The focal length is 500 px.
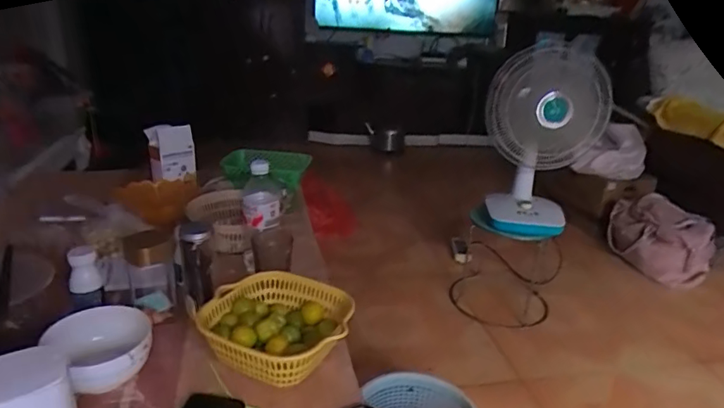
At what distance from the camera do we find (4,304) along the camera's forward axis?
2.205 ft

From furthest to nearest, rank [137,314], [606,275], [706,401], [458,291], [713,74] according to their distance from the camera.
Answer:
[713,74] → [606,275] → [458,291] → [706,401] → [137,314]

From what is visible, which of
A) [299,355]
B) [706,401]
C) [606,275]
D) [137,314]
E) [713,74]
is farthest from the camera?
[713,74]

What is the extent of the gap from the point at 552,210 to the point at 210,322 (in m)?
1.097

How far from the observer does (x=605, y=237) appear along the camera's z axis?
2.034 meters

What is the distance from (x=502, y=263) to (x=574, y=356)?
461 mm

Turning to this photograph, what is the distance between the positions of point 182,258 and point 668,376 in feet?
4.343

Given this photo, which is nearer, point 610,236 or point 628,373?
point 628,373

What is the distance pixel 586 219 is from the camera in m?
2.150

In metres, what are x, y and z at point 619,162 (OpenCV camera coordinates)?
(1.114, -0.179, 2.142)

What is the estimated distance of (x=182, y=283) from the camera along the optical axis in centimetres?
90.5

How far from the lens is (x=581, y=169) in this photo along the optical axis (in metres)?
2.193

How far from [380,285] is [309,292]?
0.909 m

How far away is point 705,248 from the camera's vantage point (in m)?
1.835

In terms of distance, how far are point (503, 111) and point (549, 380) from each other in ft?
2.521

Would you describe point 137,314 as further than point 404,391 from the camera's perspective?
No

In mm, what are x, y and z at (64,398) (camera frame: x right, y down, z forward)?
(-303, 198, 504)

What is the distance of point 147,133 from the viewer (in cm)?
133.4

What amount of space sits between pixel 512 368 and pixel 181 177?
41.23 inches

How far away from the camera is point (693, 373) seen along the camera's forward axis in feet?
4.551

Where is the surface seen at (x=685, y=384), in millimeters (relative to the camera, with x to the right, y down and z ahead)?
(877, 489, 1346)

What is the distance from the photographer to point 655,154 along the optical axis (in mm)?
2224

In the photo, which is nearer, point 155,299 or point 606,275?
point 155,299
